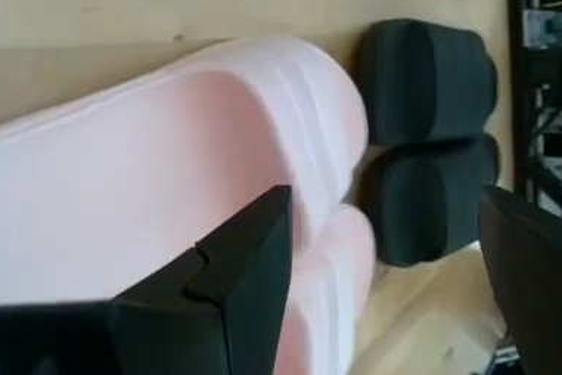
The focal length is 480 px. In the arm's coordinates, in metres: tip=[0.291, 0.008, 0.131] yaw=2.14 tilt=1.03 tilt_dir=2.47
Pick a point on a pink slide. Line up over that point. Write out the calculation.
Pink slide: at (39, 211)
Spot straight below the gripper: (120, 164)
Offset right in the picture: about -0.023 m
Offset up in the picture: about -0.013 m
Picture right, in the arm's axes = (cos(yaw), sin(yaw)) = (cos(2.14), sin(2.14)) = (-0.539, 0.842)
Picture up, in the arm's axes = (-sin(yaw), cos(yaw)) = (-0.842, -0.539)
Move = offset right * picture right + offset up * picture up = -0.023 * (-0.539, 0.842) + (-0.013) * (-0.842, -0.539) = (0.023, -0.012) m
Target = tip + move = (0.291, 0.008) + (0.023, -0.012) = (0.314, -0.004) m
Length of the move = sqrt(0.023^2 + (-0.012)^2) = 0.026 m
Already lined up (within 0.02 m)? 0.026 >= 0.02, so no
